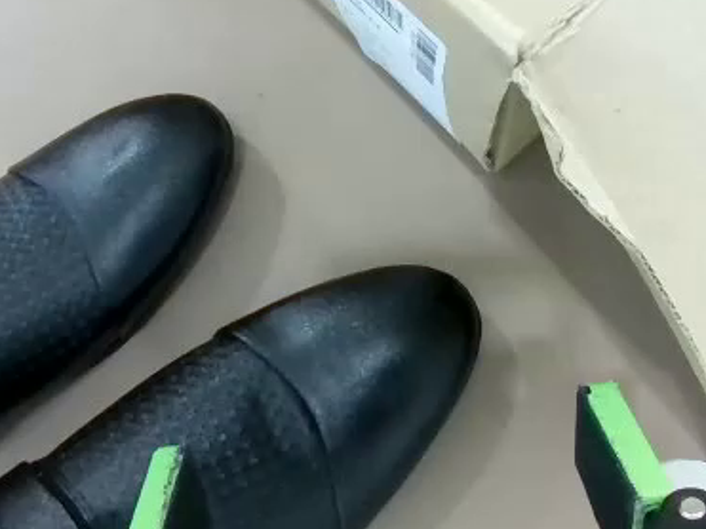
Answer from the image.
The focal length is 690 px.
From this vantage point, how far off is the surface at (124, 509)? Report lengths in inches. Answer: 7.5 inches, roughly.
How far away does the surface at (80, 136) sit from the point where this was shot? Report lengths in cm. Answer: Looks like 23.6 centimetres.
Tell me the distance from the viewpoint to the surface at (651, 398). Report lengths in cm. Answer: Maybe 23.9 centimetres.
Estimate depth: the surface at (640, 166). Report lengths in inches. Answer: About 5.5 inches.
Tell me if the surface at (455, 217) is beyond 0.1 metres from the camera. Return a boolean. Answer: True
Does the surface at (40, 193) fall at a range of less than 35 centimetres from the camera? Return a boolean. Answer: True
